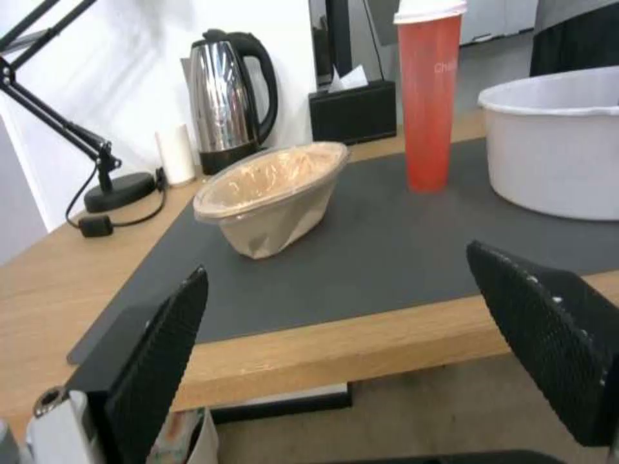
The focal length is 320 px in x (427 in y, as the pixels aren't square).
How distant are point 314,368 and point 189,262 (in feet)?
0.769

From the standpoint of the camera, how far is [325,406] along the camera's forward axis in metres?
1.232

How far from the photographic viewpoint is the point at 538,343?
8.7cm

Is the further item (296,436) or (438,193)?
(296,436)

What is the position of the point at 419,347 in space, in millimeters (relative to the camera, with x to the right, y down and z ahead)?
(84, 63, 240)

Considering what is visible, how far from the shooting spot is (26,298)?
15.97 inches

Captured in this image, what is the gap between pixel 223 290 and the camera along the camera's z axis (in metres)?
0.340

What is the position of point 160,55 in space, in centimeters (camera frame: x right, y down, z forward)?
(-38.6, -35.4, 80.7)

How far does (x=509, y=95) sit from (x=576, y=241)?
0.252 meters

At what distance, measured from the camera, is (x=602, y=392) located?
0.070m

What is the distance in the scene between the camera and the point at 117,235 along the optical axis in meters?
0.535

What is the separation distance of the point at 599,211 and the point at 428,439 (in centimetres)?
95.5

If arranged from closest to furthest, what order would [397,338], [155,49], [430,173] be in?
1. [397,338]
2. [430,173]
3. [155,49]

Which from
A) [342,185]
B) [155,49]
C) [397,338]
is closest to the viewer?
[397,338]

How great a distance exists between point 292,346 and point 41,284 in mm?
396

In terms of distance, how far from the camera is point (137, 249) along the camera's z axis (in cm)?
46.8

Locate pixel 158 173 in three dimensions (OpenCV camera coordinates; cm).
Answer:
(-34.7, -11.2, 72.2)

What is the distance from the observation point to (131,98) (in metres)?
0.839

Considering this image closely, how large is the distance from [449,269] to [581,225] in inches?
6.11

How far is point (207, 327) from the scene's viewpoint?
0.296 m

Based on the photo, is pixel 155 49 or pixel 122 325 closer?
pixel 122 325

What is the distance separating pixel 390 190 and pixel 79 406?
0.465m

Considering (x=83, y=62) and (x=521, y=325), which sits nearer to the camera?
(x=521, y=325)
